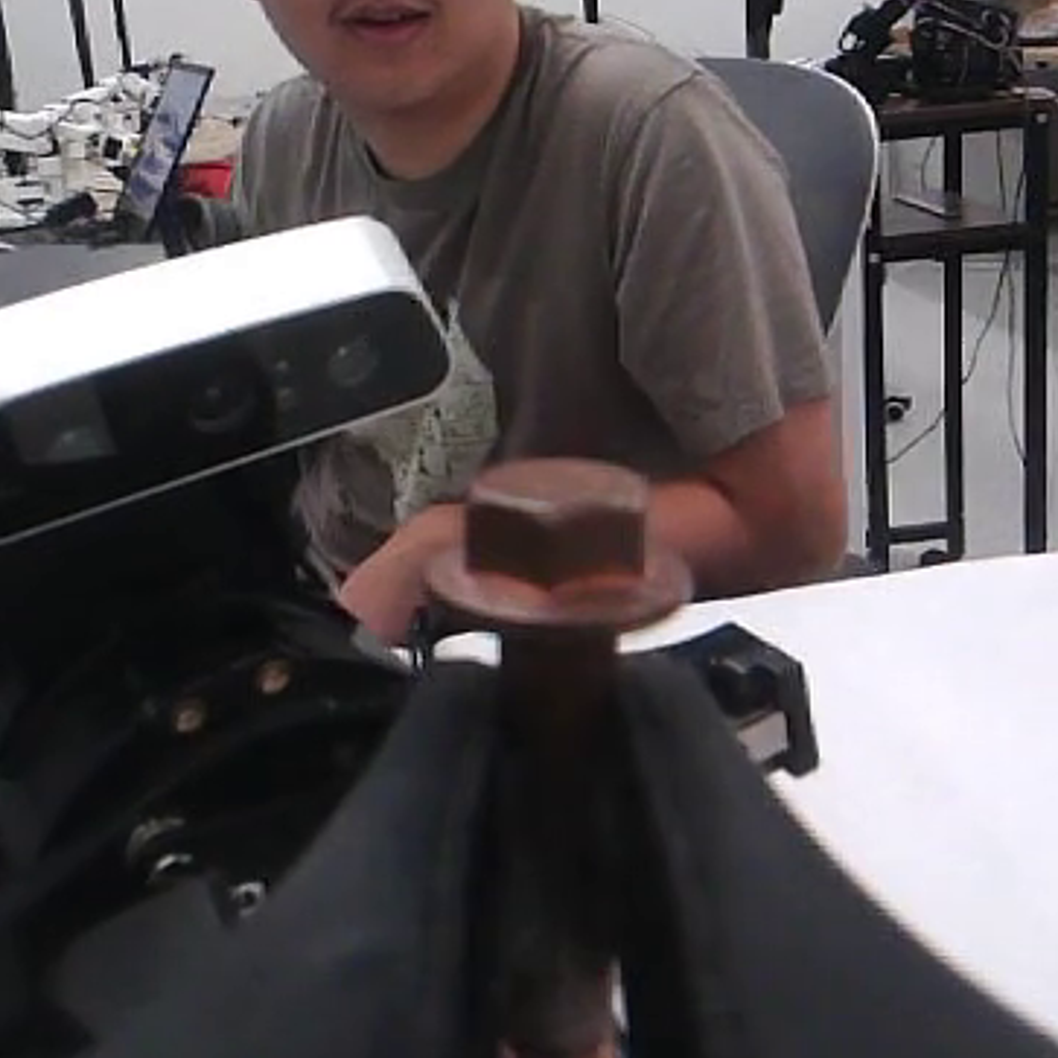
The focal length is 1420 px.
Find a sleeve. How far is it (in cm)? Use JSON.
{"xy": [715, 307], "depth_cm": 77.2}
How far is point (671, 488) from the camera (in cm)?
79.8
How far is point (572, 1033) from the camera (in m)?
0.107
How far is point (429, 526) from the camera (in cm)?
77.3
